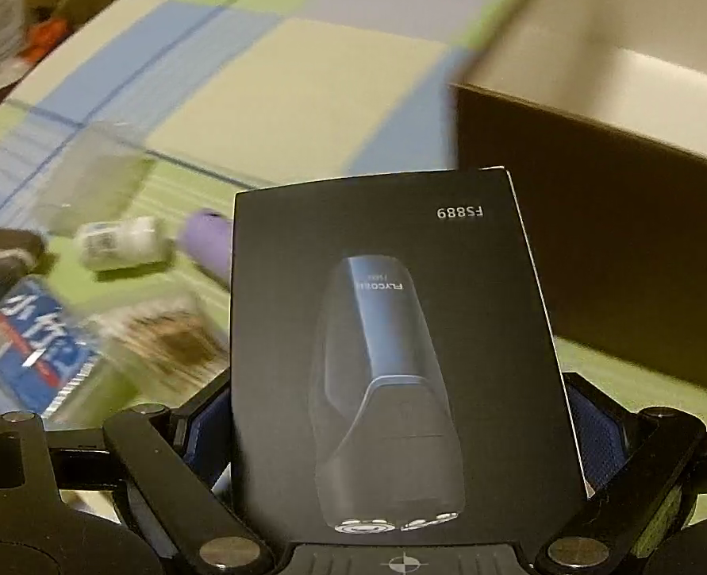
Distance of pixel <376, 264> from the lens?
Approx. 5.2 inches.
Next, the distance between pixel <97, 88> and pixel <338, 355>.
Approx. 16.4 inches.
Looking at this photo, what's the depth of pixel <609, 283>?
Approx. 8.4 inches.
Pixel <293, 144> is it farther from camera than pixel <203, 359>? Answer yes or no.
Yes.
